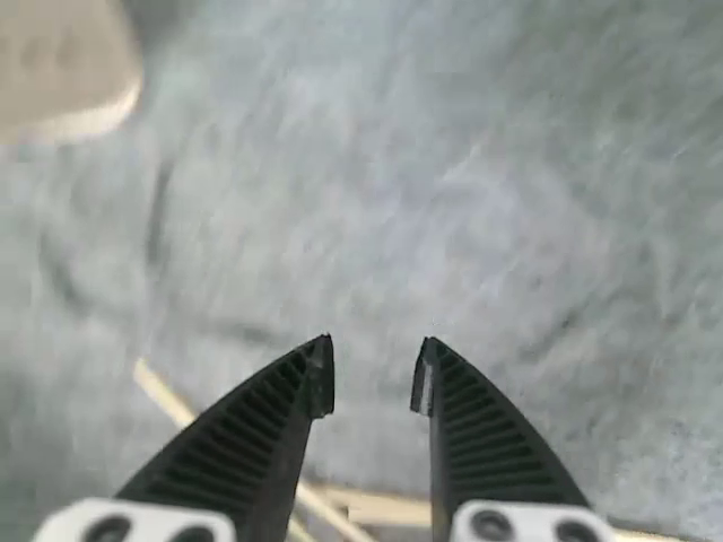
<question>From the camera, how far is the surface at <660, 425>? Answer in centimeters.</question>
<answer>24.3 centimeters.</answer>
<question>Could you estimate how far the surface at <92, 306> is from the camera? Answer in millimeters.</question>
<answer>Depth: 230 millimeters.</answer>
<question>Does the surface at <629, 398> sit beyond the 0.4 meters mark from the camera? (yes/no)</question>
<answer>no</answer>
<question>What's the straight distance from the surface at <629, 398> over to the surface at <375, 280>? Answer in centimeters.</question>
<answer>Looks like 13.0 centimeters.</answer>
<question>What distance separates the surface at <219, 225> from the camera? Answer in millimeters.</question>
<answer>Roughly 211 millimeters.</answer>
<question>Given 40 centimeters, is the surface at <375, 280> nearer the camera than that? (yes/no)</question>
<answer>yes</answer>
